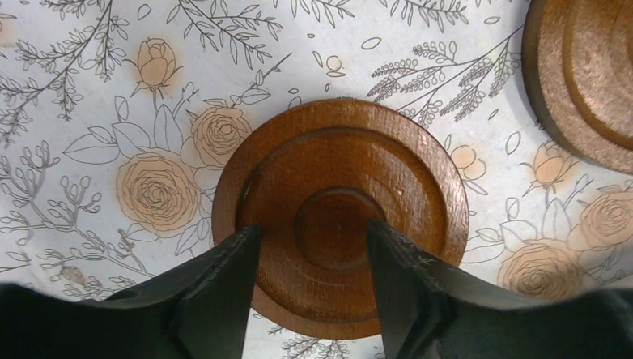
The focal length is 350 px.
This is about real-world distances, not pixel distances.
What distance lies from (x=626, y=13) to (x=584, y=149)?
50 millimetres

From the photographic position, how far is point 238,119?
0.488 feet

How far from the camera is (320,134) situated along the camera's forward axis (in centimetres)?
13.9

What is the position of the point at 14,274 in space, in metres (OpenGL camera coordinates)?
(-0.152, -0.048, -0.173)

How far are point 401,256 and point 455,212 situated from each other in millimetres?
57

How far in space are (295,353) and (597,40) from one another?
18.8cm

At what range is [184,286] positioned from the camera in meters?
0.075

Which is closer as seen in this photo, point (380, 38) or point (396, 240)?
point (396, 240)

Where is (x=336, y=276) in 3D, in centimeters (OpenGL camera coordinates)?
(0.9, -4.3, -15.5)

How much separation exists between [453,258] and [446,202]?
0.027 meters

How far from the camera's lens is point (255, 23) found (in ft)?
0.455

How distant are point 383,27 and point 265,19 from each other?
0.046 meters

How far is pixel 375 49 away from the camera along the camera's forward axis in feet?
0.457

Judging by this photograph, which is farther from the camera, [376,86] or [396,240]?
[376,86]

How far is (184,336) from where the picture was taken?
2.39 inches

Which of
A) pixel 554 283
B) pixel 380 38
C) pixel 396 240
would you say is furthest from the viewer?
pixel 554 283

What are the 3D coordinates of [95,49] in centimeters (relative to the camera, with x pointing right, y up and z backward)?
(-9.2, 5.4, -14.4)

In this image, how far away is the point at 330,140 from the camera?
0.457ft

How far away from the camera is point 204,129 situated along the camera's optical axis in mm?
150

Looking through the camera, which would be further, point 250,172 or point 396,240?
point 250,172

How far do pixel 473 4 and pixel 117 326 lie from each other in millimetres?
151

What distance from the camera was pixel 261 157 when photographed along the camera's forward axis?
142 millimetres

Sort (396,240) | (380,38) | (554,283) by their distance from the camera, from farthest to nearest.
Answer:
(554,283) → (380,38) → (396,240)
